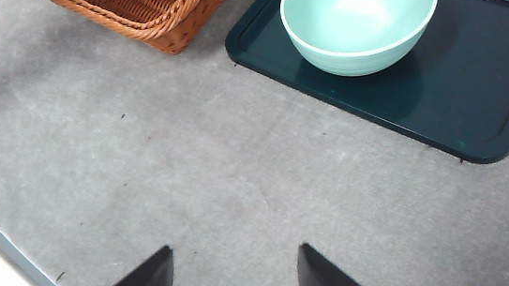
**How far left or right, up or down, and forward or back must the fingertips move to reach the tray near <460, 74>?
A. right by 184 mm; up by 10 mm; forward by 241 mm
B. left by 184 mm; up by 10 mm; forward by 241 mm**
A

